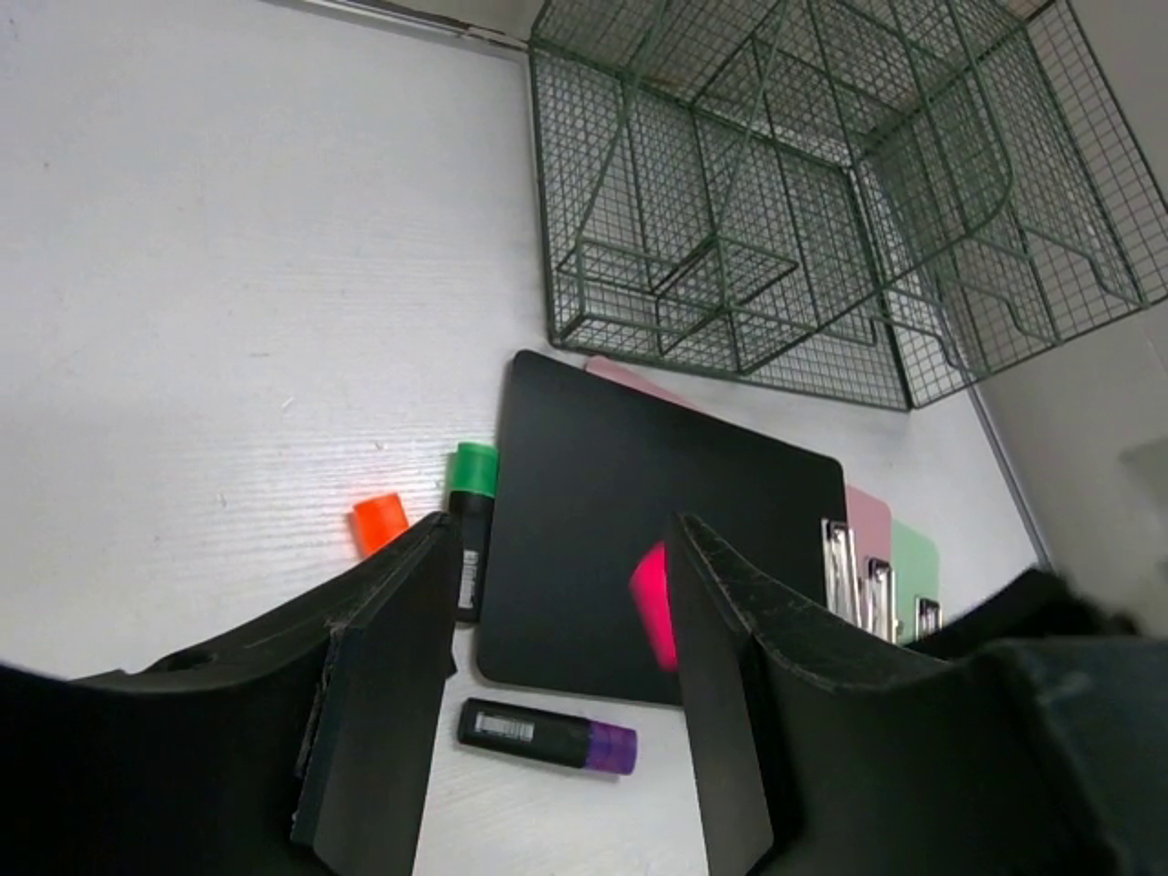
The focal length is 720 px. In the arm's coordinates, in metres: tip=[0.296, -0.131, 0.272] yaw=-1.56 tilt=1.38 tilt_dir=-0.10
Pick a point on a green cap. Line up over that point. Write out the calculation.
Green cap: at (477, 460)
Going straight down, the gripper lands at: (329, 686)
Offset right in the picture ~ 0.062 m
Offset up in the picture ~ 0.129 m
Picture right, in the arm's axes = (cos(yaw), sin(yaw)) = (cos(-1.56), sin(-1.56)) = (0.011, -1.000)
Picture up, in the arm's axes = (-sin(yaw), cos(yaw)) = (1.000, 0.011)
Move = offset right * picture right + offset up * picture up = 0.062 * (0.011, -1.000) + 0.129 * (1.000, 0.011) = (0.130, -0.061) m
Target = tip + move = (0.296, -0.131) + (0.130, -0.061) = (0.426, -0.192) m
Distance to move = sqrt(0.130**2 + (-0.061)**2) = 0.144 m
Already lined up (within 0.02 m)? 0.144 >= 0.02, so no
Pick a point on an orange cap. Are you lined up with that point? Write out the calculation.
Orange cap: at (378, 519)
Going straight down, the gripper lands at: (329, 686)
Offset right in the picture ~ 0.011 m
Offset up in the picture ~ 0.085 m
Picture right, in the arm's axes = (cos(yaw), sin(yaw)) = (cos(-1.56), sin(-1.56)) = (0.011, -1.000)
Picture up, in the arm's axes = (-sin(yaw), cos(yaw)) = (1.000, 0.011)
Move = offset right * picture right + offset up * picture up = 0.011 * (0.011, -1.000) + 0.085 * (1.000, 0.011) = (0.085, -0.010) m
Target = tip + move = (0.296, -0.131) + (0.085, -0.010) = (0.381, -0.141) m
Distance to move = sqrt(0.085**2 + (-0.010)**2) = 0.086 m
Lined up (within 0.02 m)? 0.086 >= 0.02, so no
